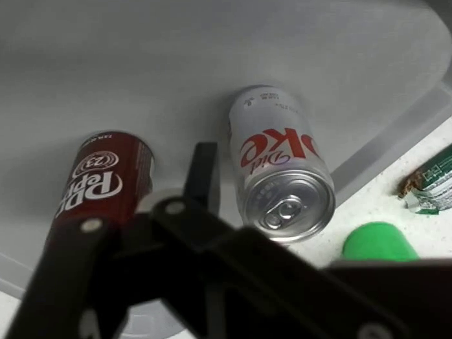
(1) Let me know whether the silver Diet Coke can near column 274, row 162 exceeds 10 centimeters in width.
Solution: No
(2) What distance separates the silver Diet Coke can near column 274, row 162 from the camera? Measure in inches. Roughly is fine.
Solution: 10
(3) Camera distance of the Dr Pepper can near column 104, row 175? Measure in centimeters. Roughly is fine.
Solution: 30
